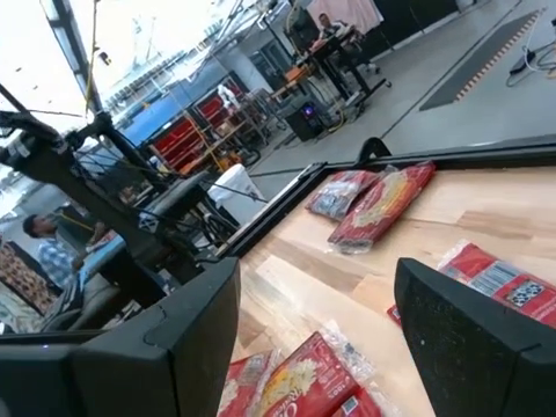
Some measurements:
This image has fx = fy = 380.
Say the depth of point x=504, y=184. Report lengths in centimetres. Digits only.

41.6

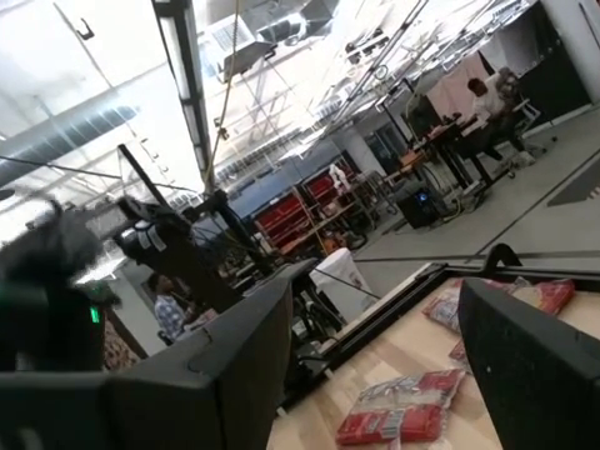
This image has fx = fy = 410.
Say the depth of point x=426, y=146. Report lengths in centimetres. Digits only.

496.3

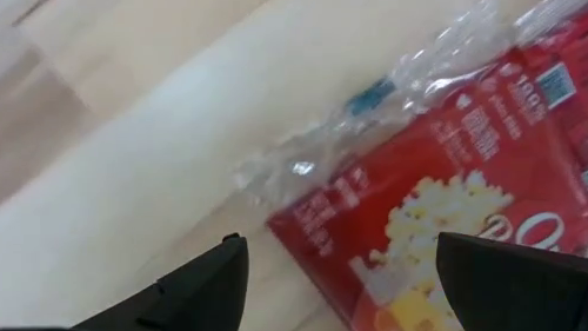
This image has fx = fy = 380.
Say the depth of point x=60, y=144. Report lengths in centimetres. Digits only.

14.8

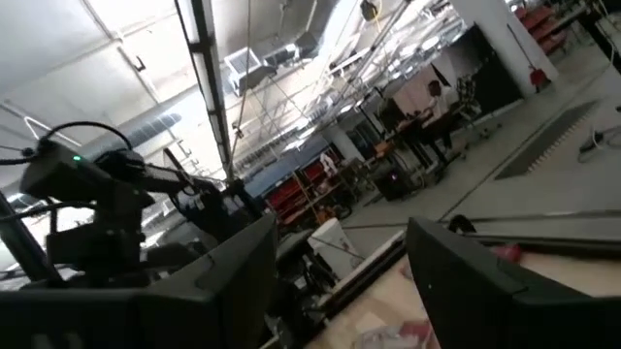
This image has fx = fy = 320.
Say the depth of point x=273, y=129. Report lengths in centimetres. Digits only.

553.6

